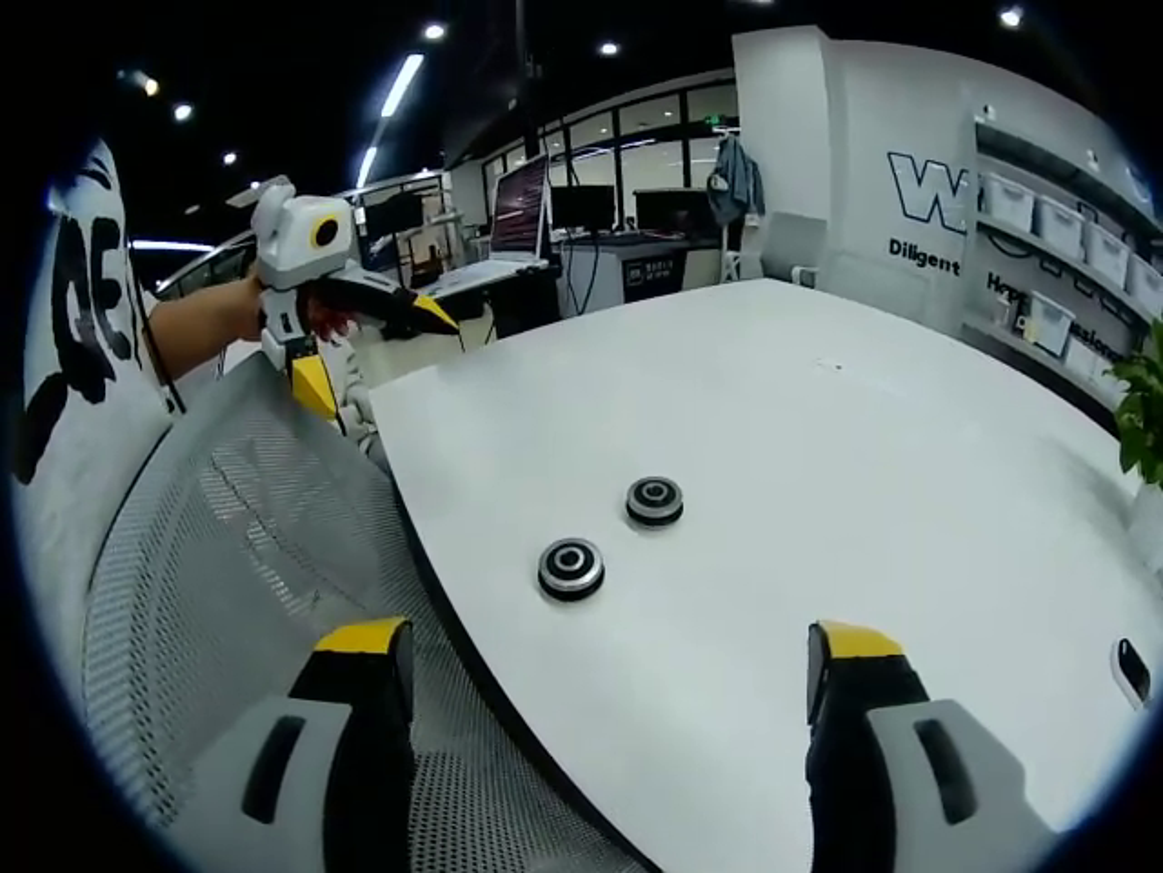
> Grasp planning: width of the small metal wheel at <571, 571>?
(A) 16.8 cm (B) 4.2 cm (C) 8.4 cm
B
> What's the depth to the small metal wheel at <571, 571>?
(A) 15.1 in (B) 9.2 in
B
